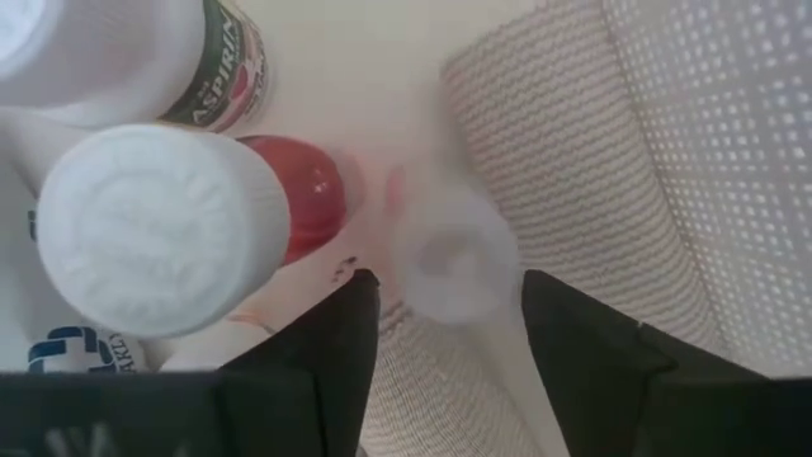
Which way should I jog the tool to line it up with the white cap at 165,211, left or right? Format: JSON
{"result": "left"}
